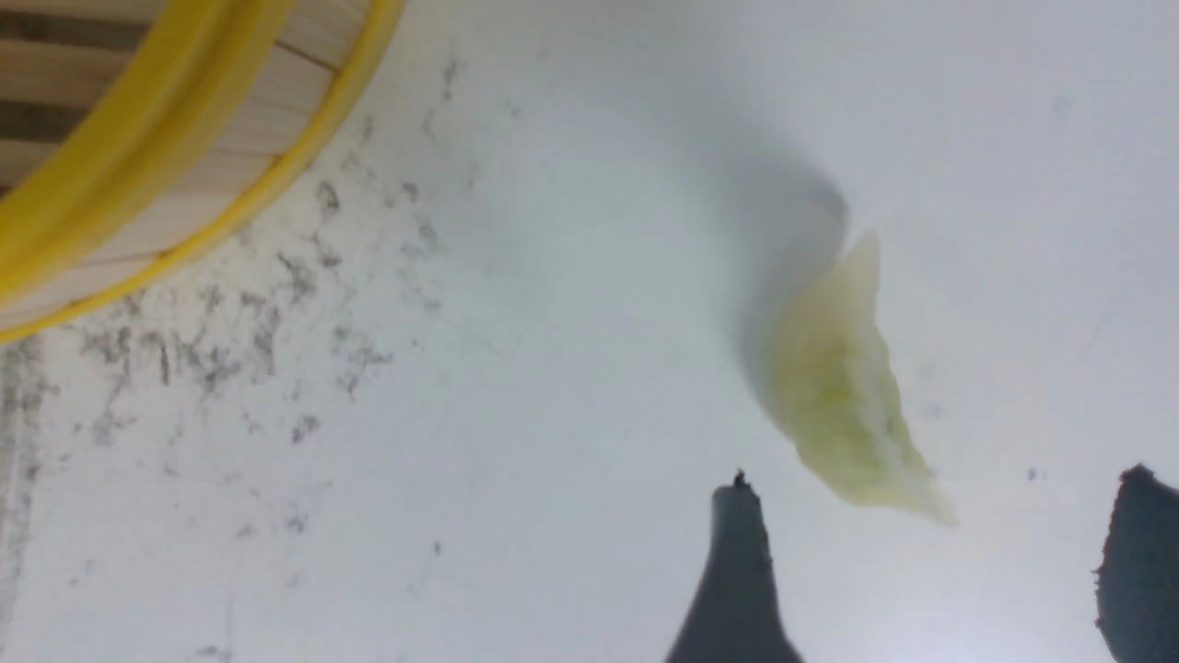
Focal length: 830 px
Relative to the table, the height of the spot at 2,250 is 0.06 metres.
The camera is 0.17 metres above the table.
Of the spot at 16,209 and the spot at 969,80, the spot at 969,80 is lower.
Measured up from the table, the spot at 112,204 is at 0.06 metres.
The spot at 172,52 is 0.07 metres above the table.
